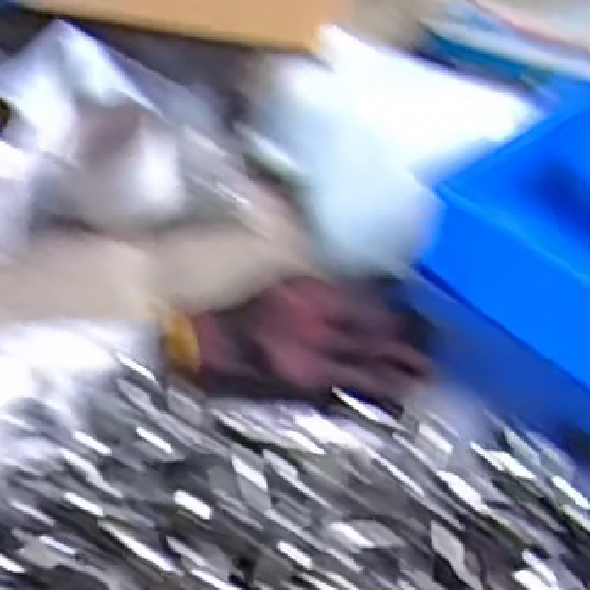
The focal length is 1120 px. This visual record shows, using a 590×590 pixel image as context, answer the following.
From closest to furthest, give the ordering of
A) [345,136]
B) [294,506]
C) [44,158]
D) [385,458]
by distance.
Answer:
1. [294,506]
2. [385,458]
3. [44,158]
4. [345,136]

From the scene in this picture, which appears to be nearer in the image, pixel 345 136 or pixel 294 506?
pixel 294 506

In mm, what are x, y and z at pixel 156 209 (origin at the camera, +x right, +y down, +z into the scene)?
(-105, -65, 847)

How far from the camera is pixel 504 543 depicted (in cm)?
60.7

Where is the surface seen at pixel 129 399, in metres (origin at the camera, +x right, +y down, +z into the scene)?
(-0.103, 0.065, 0.700)

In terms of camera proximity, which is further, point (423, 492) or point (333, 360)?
point (333, 360)

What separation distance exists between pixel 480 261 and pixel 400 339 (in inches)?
3.83

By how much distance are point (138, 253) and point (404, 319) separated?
7.98 inches

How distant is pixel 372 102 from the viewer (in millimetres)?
918

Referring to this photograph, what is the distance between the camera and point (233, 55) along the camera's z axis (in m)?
0.965

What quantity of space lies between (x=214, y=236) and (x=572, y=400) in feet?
0.907

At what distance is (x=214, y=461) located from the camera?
1.970 ft

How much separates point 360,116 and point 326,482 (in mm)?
385

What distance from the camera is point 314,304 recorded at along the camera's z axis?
2.410 feet

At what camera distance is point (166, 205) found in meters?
0.845

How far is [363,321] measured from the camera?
729 mm

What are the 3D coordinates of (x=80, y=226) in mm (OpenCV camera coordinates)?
(-166, -53, 863)

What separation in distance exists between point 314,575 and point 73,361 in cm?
22.8

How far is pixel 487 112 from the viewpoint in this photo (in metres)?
0.888

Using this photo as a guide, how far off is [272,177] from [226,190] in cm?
5.7

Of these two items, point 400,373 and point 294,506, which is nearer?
point 294,506

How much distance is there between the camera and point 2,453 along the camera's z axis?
644 mm

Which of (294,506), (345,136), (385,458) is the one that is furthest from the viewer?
(345,136)
